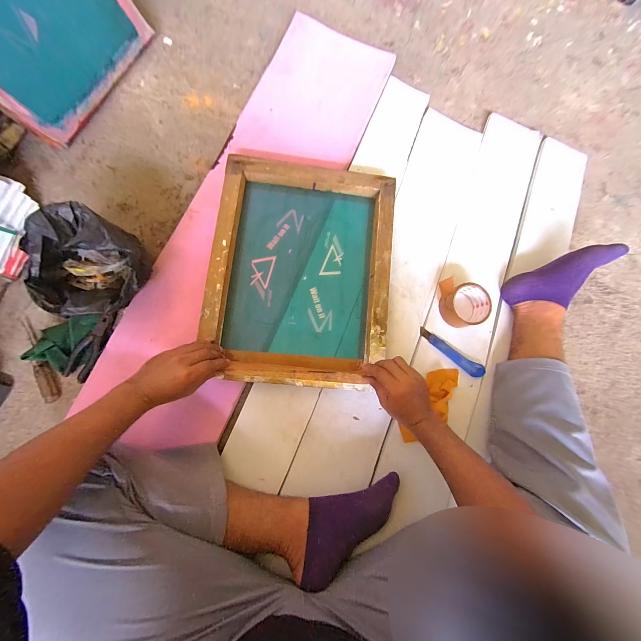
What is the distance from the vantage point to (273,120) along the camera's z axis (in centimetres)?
63.9

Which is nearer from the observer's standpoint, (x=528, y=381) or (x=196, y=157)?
(x=528, y=381)

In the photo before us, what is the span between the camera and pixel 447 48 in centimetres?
70.7

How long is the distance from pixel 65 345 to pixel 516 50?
1.270m

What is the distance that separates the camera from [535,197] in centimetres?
66.5

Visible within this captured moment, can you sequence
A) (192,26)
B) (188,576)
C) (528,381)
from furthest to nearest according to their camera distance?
1. (192,26)
2. (528,381)
3. (188,576)

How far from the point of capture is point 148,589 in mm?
363

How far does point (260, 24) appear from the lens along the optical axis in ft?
2.233

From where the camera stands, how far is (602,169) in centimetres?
70.6

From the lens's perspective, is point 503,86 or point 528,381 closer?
point 528,381

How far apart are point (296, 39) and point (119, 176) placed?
0.518 meters

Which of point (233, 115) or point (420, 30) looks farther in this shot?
point (420, 30)

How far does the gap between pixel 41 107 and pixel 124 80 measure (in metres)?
0.180

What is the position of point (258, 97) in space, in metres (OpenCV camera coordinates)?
(-0.145, -0.515, 0.638)

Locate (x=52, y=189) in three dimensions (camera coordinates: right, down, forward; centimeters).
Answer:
(-56.1, -27.5, 57.8)

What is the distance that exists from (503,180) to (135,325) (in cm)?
89.9

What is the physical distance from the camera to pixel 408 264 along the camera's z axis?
0.625 metres

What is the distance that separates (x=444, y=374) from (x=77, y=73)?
972mm

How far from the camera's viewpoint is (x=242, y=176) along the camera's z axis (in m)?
0.584

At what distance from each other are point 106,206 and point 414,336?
722 millimetres

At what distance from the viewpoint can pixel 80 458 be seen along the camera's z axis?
340mm

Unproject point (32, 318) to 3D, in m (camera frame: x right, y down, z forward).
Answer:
(-0.567, -0.004, 0.542)

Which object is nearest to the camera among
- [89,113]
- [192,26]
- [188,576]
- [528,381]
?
[188,576]
